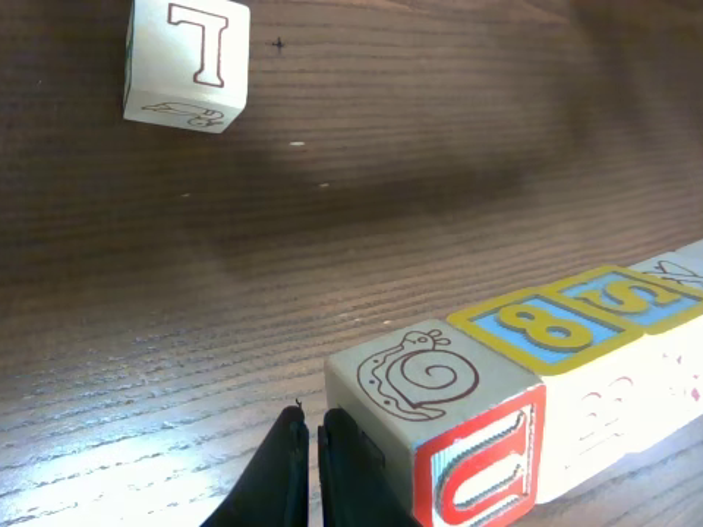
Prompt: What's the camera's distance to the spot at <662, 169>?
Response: About 0.287 m

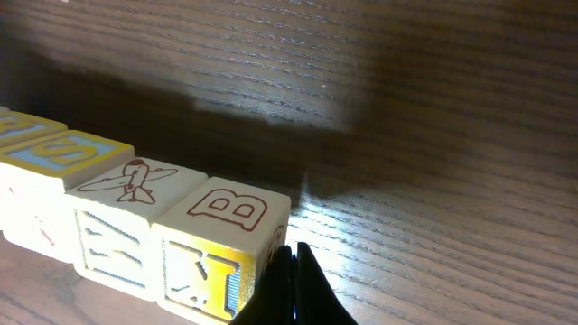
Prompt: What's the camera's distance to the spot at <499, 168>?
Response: About 0.096 m

